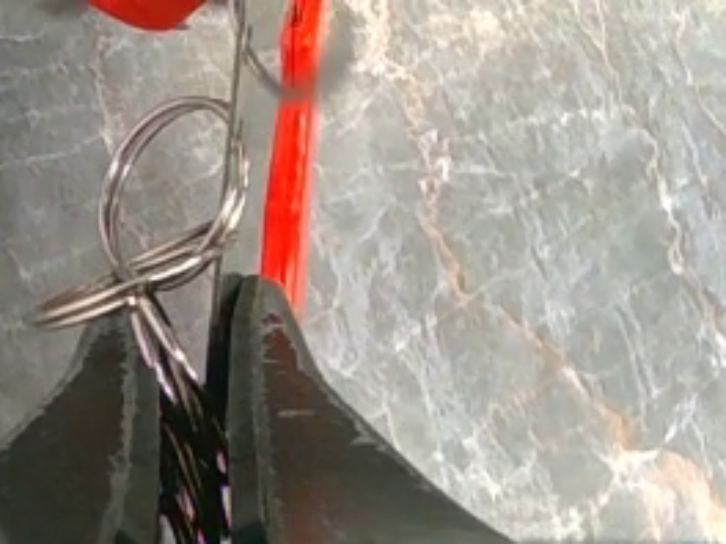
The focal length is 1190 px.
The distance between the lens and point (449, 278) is 10.2in.
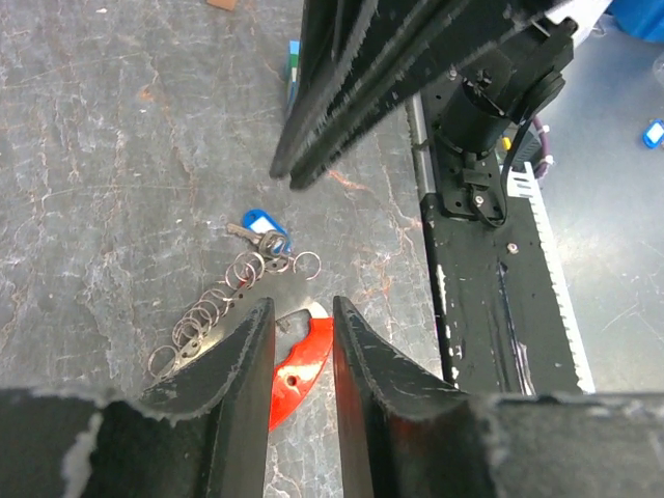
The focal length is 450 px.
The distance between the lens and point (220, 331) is 12.9in.
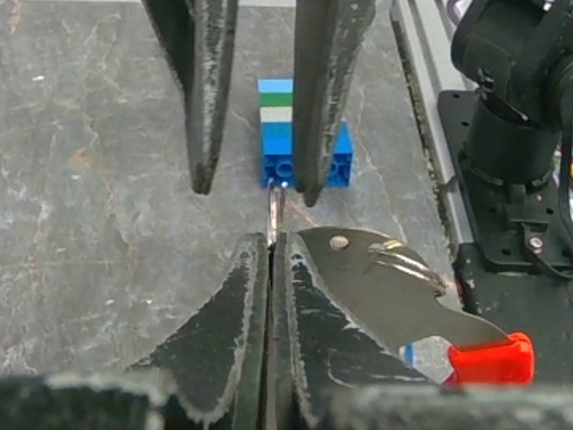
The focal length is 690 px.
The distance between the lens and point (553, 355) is 16.0in.
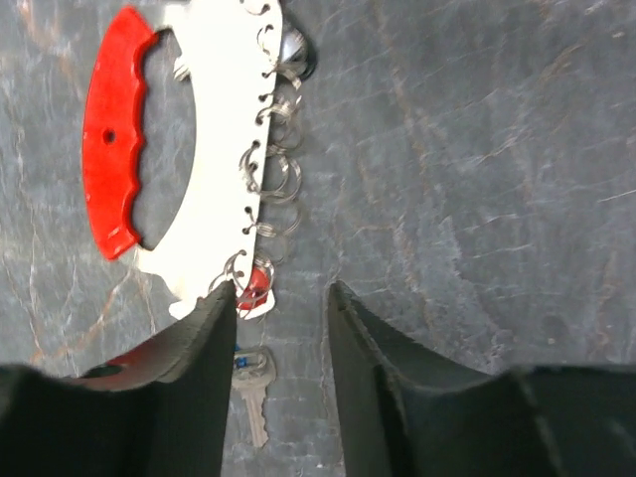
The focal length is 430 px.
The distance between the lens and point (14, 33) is 7.6in.
